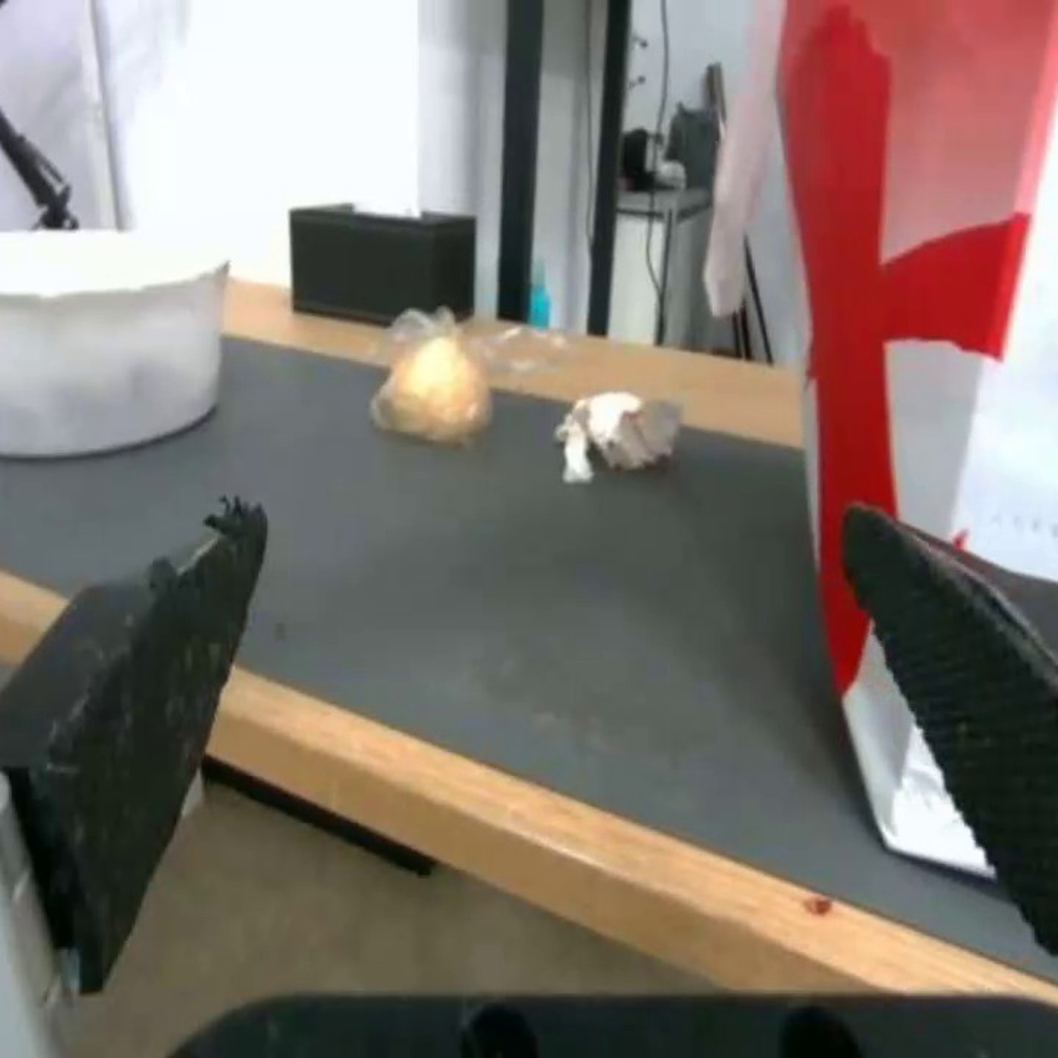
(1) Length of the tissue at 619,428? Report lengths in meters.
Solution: It's about 0.08 meters long.
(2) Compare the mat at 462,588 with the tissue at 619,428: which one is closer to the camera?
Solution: Should be the mat.
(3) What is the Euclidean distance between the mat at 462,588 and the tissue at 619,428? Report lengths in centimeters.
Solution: I get 17 centimeters.
